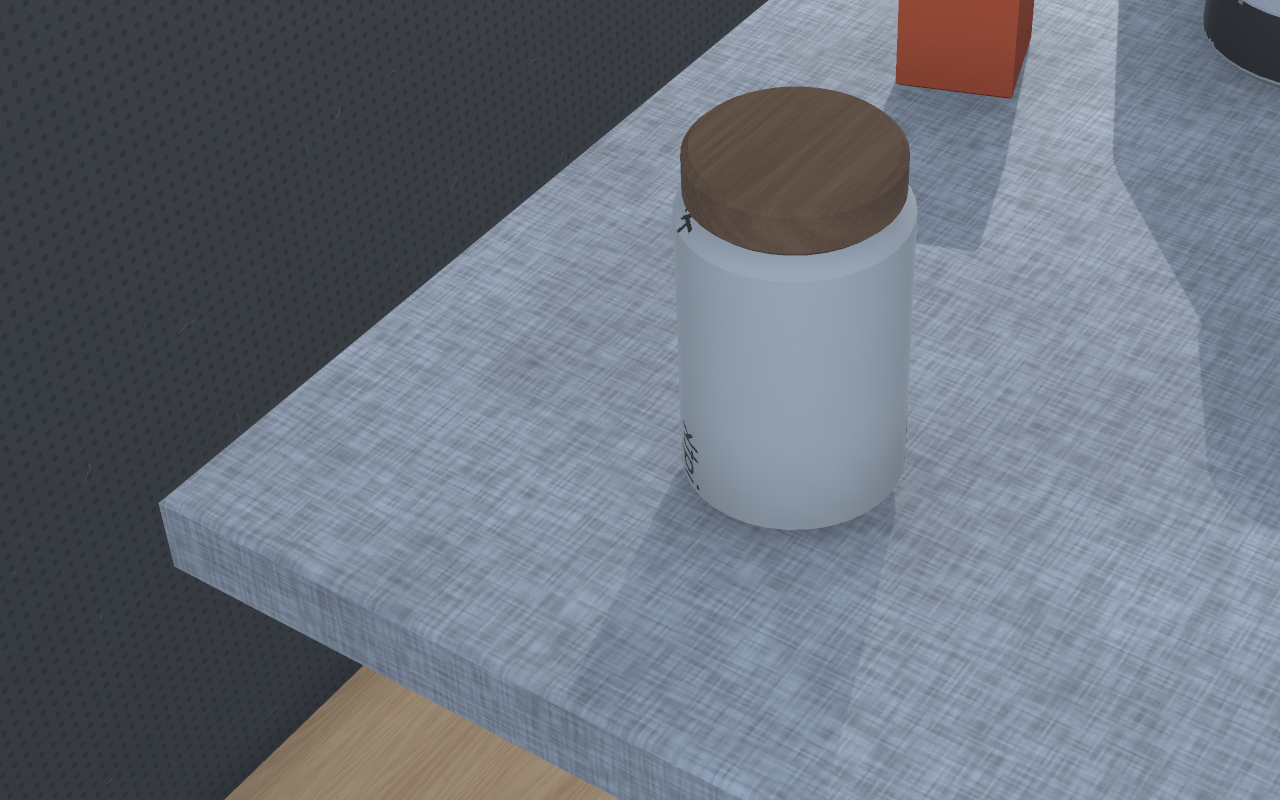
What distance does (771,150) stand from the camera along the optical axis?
570mm

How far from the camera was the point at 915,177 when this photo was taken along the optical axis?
2.472 feet

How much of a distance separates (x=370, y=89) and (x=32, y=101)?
0.253 meters

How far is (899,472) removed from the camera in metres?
0.628

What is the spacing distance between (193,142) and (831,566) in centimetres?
62.9

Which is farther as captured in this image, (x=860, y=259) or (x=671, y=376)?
(x=671, y=376)

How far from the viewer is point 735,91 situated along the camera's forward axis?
0.799m

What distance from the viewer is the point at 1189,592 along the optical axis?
0.600m

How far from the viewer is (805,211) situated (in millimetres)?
551

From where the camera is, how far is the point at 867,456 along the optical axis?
607mm

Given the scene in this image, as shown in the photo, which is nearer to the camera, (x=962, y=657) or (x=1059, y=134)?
(x=962, y=657)

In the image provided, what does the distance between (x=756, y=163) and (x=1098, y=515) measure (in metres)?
0.148

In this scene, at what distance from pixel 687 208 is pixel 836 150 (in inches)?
1.61

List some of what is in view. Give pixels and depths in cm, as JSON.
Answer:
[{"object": "jar", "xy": [794, 306], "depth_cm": 56.6}]

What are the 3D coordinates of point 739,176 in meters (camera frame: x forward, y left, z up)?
(0.562, -0.025, 0.057)

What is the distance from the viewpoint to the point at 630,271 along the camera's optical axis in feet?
2.362

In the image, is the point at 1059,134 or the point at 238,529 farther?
the point at 1059,134

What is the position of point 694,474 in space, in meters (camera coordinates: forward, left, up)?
(0.627, -0.015, -0.021)
